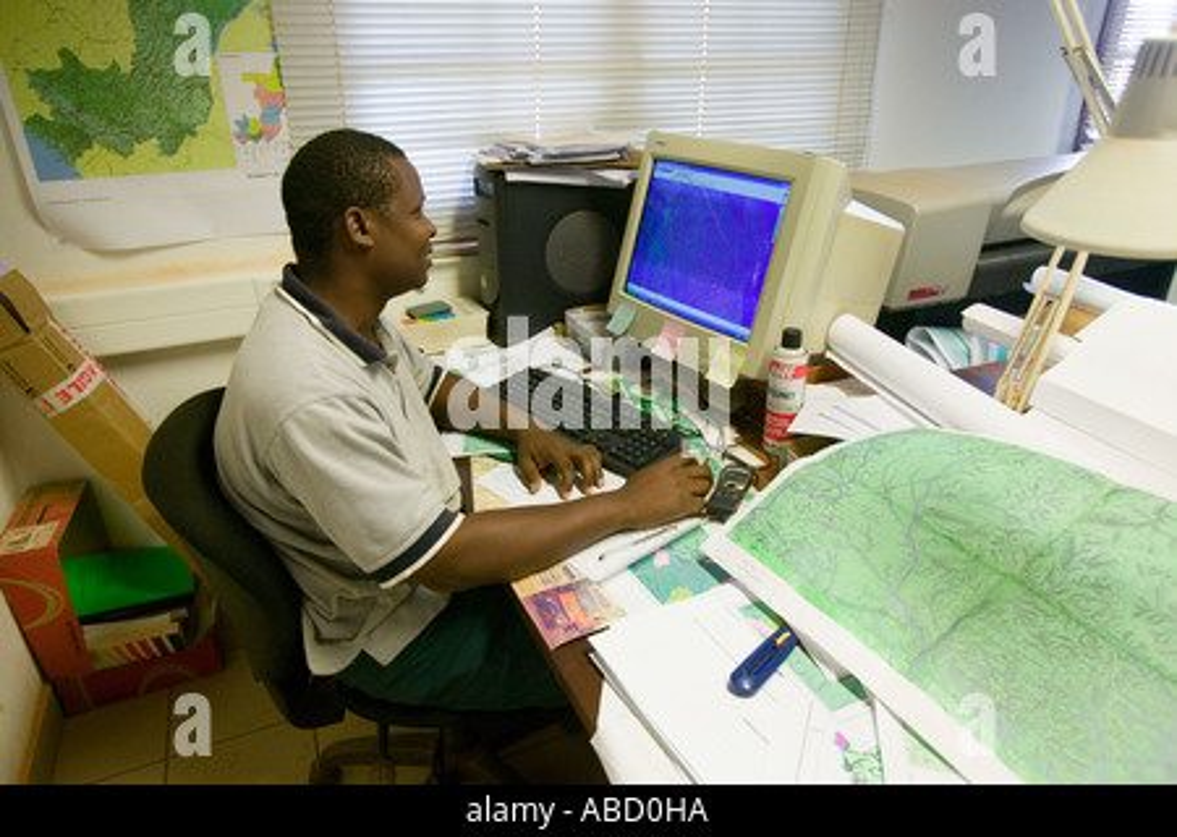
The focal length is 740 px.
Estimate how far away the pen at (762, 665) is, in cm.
78.9
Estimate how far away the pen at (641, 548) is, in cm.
100.1
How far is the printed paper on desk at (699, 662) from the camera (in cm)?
75.6
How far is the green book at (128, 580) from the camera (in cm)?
172.9
